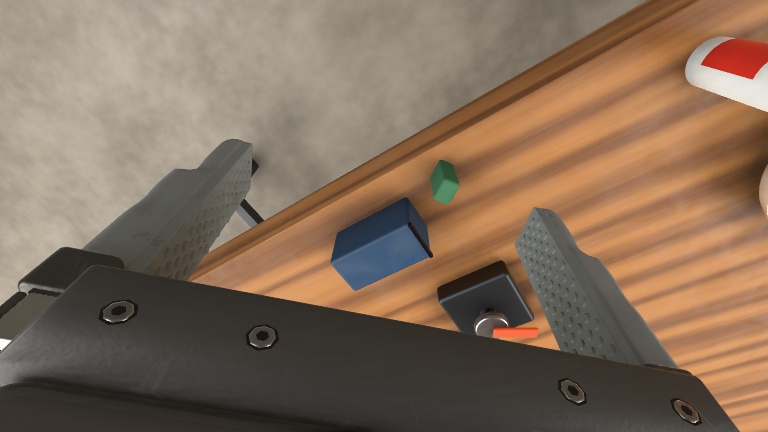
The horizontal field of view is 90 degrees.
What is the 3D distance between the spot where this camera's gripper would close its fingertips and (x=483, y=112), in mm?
287

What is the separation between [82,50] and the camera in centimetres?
116.6

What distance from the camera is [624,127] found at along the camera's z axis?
1.276ft

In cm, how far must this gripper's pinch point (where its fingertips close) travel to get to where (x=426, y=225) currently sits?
30.3

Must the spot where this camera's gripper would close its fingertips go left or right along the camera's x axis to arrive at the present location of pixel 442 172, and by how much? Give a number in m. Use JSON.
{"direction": "right", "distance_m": 0.055}

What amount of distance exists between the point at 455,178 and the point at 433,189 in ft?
0.083

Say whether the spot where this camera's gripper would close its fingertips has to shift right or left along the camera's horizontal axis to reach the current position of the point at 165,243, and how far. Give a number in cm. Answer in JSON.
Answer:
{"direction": "left", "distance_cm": 5.4}

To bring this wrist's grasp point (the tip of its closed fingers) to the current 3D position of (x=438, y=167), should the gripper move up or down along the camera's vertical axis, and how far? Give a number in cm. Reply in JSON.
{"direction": "up", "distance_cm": 4.3}

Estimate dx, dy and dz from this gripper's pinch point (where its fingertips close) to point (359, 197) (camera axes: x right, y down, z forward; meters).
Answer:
(-0.031, -0.014, 0.286)

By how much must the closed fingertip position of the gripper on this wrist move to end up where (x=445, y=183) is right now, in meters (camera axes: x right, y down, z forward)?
(0.056, -0.024, 0.219)

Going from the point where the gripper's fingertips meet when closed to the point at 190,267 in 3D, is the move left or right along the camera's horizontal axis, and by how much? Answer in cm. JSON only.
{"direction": "left", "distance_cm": 5.7}

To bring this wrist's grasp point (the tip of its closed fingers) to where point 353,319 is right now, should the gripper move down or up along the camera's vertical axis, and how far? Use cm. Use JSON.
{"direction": "down", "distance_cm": 2.5}

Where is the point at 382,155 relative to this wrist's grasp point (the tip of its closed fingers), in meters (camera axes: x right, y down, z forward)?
(-0.005, -0.067, 0.321)

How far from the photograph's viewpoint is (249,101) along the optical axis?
1.235m

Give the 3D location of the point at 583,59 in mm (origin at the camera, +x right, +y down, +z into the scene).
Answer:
(190, -149, 365)

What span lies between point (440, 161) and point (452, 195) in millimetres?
47

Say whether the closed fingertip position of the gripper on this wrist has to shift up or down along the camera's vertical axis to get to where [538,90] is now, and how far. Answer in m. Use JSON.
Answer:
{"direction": "up", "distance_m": 0.114}

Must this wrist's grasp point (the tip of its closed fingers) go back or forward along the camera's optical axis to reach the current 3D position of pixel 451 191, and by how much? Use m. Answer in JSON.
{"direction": "forward", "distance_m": 0.223}

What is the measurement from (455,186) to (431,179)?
0.146ft

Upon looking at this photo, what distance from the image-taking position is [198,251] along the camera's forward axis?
10.9cm
